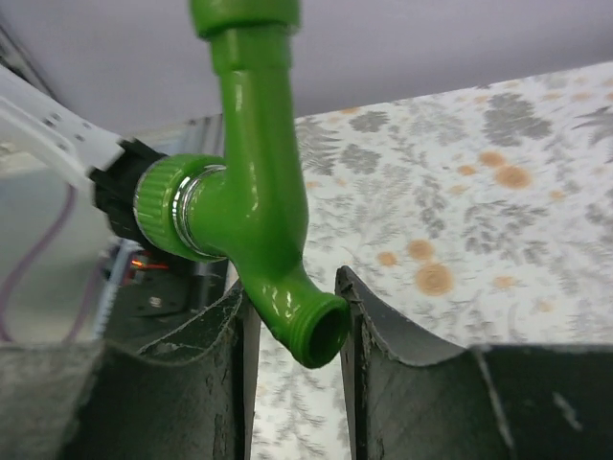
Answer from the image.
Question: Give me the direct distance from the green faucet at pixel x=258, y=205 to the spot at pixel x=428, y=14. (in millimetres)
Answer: 619

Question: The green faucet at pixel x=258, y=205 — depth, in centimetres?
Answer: 9.5

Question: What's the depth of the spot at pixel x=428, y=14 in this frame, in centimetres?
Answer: 57.8

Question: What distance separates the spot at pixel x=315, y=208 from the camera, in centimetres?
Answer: 49.6

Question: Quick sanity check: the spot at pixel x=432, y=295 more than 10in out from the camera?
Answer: yes

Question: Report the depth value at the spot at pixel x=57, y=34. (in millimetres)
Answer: 586

